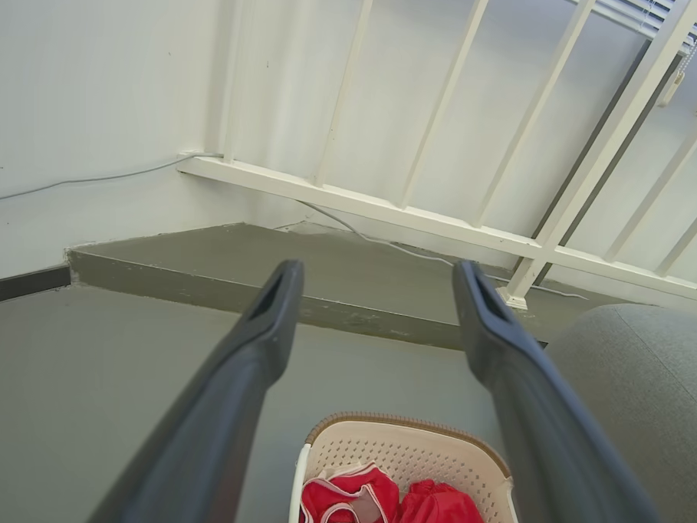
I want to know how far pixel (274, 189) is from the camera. Pixel (274, 189) sits 0.787 metres from the camera.
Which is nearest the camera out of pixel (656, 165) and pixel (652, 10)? Of pixel (652, 10) and pixel (656, 165), the one nearer the lens is pixel (652, 10).
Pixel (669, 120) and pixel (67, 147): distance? The estimated distance from pixel (67, 147) to pixel (669, 120) is 1.327 metres.
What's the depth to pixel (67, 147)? The image puts pixel (67, 147) at a depth of 0.588 metres.
